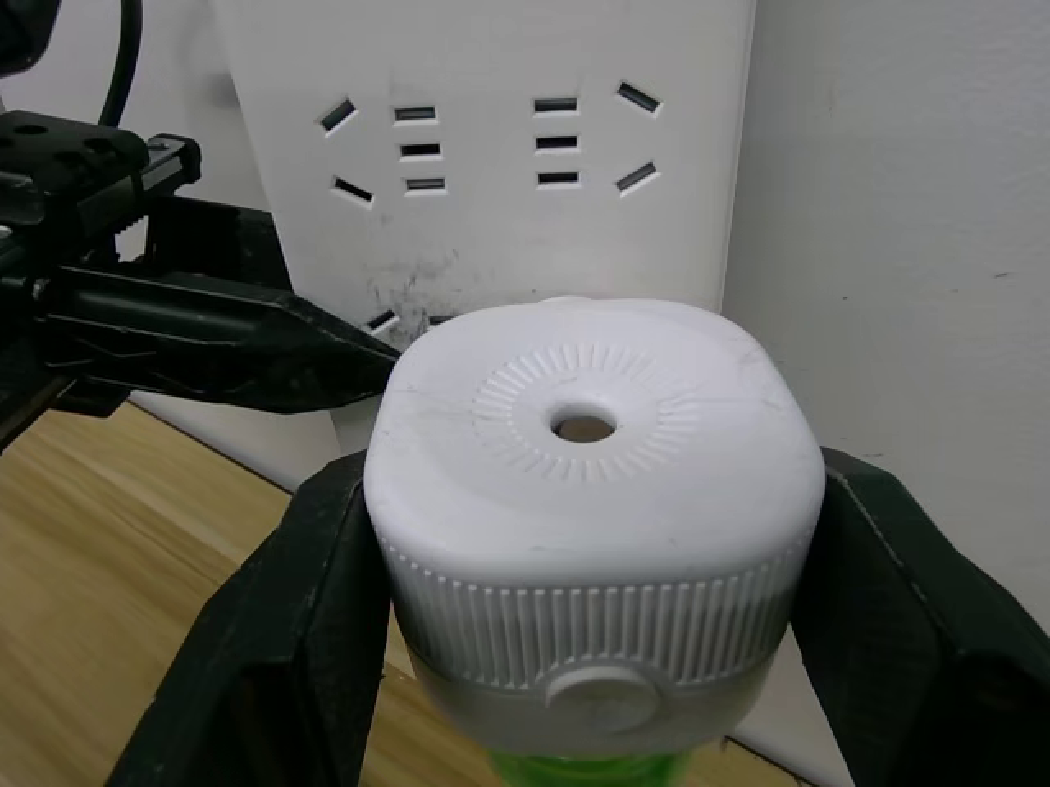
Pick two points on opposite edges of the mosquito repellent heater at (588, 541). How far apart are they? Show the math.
Actual size ≈ 4.9 cm
Edge pixels: (378, 541), (811, 541)
Size in pixels = 811 - 378 = 433 px
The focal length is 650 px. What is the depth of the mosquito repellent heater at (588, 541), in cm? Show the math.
Distance from the camera = focal length * actual size / size in pixels = 650 * 4.9 / 433 = 7.4 cm
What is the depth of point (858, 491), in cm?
7.7
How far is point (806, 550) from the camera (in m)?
0.075
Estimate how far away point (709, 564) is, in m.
0.066
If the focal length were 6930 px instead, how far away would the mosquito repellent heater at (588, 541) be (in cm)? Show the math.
Distance from the camera = focal length * actual size / size in pixels = 6930 * 4.9 / 433 = 78.4 cm
